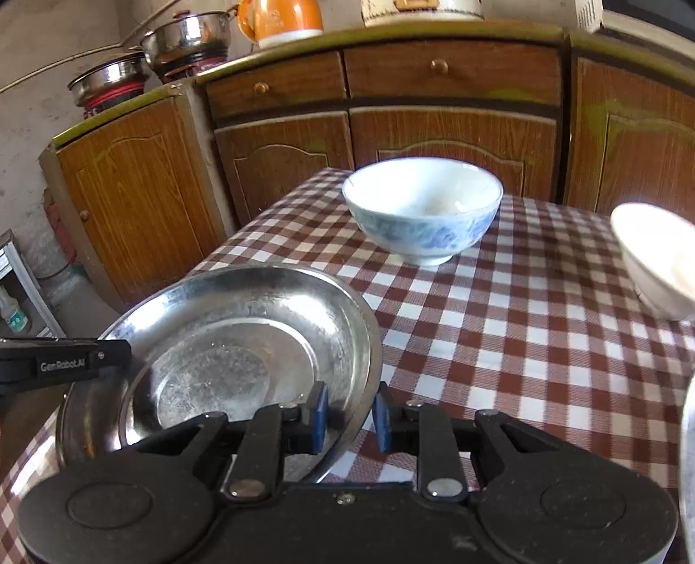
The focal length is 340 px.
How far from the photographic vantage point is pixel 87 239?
0.77 m

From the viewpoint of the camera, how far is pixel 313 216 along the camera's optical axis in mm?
384

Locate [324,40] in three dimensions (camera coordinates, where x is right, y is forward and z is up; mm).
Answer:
(-42, 505, 445)

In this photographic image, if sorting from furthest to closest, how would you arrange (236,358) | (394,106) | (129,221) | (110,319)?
(110,319)
(129,221)
(394,106)
(236,358)

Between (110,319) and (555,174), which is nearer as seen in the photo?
(555,174)

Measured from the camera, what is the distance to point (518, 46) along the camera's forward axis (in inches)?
14.75

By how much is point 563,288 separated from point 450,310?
10.3 centimetres

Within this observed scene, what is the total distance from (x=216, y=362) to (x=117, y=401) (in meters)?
0.07

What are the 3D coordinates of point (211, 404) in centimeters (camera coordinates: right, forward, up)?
(-7.4, 16.6, -6.6)

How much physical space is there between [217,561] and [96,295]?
1.64 m

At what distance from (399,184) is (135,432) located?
291 mm

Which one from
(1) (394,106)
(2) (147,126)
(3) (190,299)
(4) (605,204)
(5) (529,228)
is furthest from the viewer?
(2) (147,126)

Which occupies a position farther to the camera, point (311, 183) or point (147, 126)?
point (147, 126)

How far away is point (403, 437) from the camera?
0.09 meters

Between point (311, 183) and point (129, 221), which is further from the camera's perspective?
point (129, 221)

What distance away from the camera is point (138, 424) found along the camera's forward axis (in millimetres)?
154

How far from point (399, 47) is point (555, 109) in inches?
10.64

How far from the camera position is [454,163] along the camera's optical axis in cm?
29.6

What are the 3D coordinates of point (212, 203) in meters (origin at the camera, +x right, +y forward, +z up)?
(-0.359, 0.844, 0.217)

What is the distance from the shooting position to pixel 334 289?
18.7 cm

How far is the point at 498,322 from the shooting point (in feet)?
0.72

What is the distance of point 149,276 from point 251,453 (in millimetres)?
999

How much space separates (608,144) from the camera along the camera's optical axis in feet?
1.23
